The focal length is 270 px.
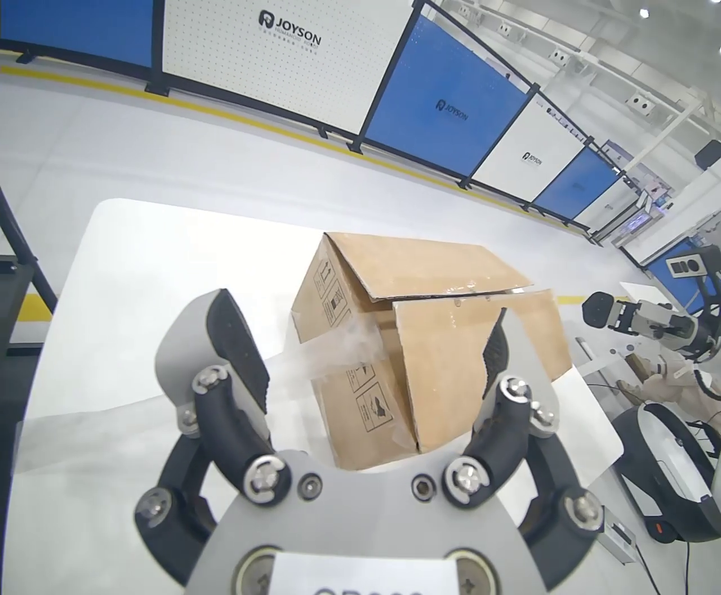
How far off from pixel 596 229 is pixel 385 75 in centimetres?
474.6

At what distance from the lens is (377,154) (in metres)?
2.604

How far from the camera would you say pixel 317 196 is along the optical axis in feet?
5.794

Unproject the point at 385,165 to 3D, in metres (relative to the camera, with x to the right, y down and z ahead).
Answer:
(0.168, -1.256, 2.535)

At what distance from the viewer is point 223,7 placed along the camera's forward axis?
1.448 m

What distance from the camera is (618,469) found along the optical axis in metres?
1.382

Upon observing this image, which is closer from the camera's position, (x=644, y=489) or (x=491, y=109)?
(x=644, y=489)

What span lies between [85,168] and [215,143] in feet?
2.314

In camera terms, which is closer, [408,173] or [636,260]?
[408,173]

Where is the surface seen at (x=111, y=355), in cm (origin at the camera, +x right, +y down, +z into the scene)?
(-28.2, 6.3, 28.0)

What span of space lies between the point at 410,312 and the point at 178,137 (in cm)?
193.3

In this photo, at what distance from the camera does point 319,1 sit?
155.8 cm

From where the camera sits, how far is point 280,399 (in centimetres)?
33.7

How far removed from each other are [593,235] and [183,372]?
241.86 inches

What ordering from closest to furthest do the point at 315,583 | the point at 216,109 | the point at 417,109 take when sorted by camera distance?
the point at 315,583 < the point at 216,109 < the point at 417,109

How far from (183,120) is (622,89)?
649.8 cm

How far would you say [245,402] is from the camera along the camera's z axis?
8.3 cm

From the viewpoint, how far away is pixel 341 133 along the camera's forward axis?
2.310 meters

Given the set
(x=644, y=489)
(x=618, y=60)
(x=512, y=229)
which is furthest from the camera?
(x=618, y=60)

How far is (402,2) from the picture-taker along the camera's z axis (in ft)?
5.455

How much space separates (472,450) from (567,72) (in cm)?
705.3

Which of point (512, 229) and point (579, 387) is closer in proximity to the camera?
point (579, 387)

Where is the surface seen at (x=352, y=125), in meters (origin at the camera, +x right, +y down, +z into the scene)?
(-0.135, -1.484, 2.279)
